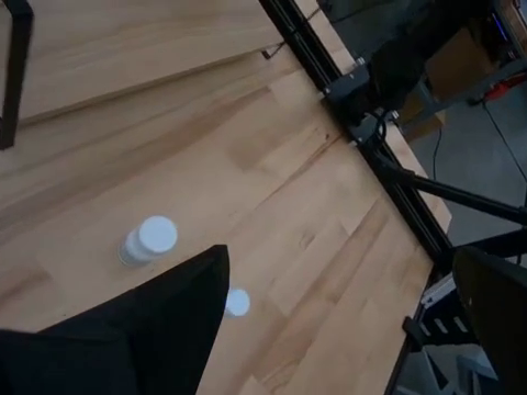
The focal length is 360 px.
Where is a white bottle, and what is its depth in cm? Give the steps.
Position in the image: (152, 239)
Edges: (137, 229), (158, 257)
Size in pixels = √((158 - 137)² + (257 - 229)²) = 35 px
Real size ≈ 3.0 cm
Depth = focal length × real size / size in pixels = 360 × 3.0 / 35 = 30.9 cm
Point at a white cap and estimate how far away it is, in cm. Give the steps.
Position in the image: (237, 297)
Edges: (237, 289), (237, 316)
Size in pixels = 316 - 289 = 27 px
Real size ≈ 2.6 cm
Depth = focal length × real size / size in pixels = 360 × 2.6 / 27 = 34.7 cm
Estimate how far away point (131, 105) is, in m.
0.404
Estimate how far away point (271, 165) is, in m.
0.525
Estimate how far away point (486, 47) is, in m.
2.117
